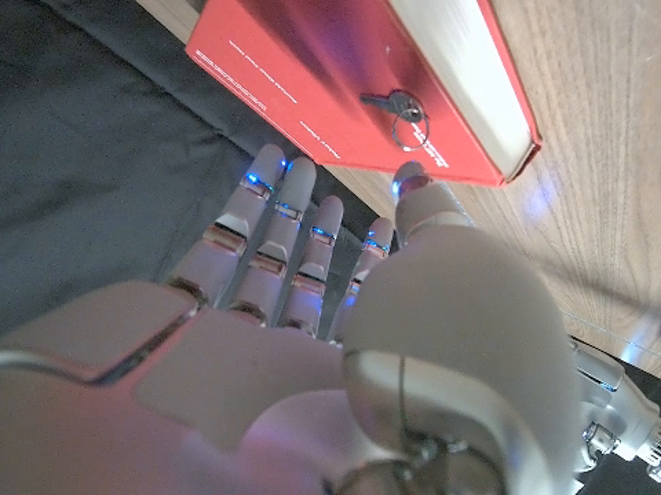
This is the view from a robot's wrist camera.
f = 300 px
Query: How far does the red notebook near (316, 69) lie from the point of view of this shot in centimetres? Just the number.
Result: 17.6
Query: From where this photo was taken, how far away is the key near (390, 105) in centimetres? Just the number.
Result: 15.6
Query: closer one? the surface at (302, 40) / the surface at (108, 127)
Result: surface at (302, 40)
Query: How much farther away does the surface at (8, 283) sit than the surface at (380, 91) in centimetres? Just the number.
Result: 22.6
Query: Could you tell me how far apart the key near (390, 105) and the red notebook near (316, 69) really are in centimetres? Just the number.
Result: 5.0
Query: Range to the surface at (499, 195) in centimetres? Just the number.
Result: 26.6
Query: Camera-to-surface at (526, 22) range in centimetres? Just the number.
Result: 12.1
